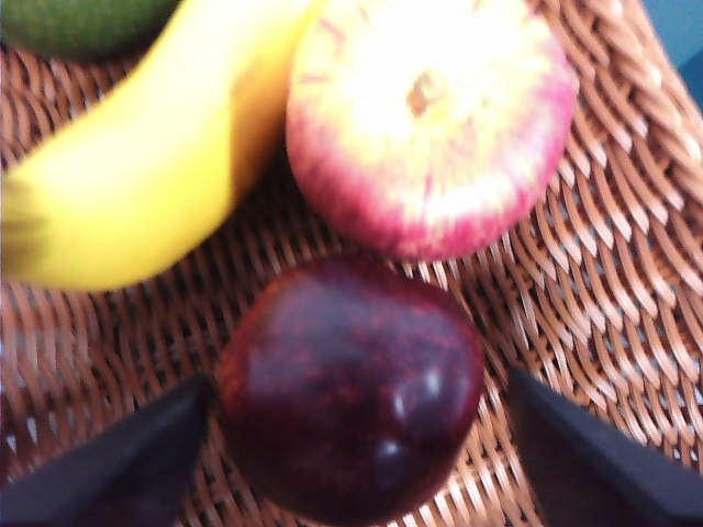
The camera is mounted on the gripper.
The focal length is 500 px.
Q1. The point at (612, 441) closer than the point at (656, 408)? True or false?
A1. true

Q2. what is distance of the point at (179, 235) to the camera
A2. about 4.8 inches

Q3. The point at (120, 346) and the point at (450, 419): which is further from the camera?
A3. the point at (120, 346)

